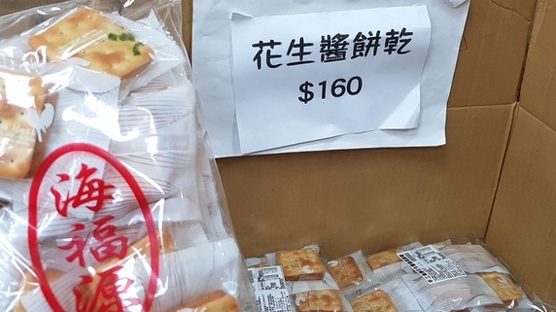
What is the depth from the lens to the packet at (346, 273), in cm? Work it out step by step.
Opposite edges: (327, 271), (365, 258)
True span parallel to the image plane ≈ 5.0 cm
Apparent span = √((365 - 327)² + (271 - 258)²) = 40 px
Focal length ≈ 620 px
Depth = focal length × true span / apparent span = 620 × 5.0 / 40 = 77.5 cm
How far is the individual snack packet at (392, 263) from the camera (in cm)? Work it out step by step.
Opposite edges: (366, 261), (421, 245)
True span parallel to the image plane ≈ 7.3 cm
Apparent span = √((421 - 366)² + (261 - 245)²) = 57 px
Depth = focal length × true span / apparent span = 620 × 7.3 / 57 = 79.4 cm
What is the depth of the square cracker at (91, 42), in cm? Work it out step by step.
Opposite edges: (30, 36), (150, 64)
True span parallel to the image plane ≈ 7.3 cm
Apparent span = √((150 - 30)² + (64 - 36)²) = 123 px
Depth = focal length × true span / apparent span = 620 × 7.3 / 123 = 36.8 cm
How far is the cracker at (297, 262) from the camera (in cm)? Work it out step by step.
Opposite edges: (277, 263), (322, 263)
True span parallel to the image plane ≈ 5.6 cm
Apparent span = 322 - 277 = 45 px
Depth = focal length × true span / apparent span = 620 × 5.6 / 45 = 77.2 cm
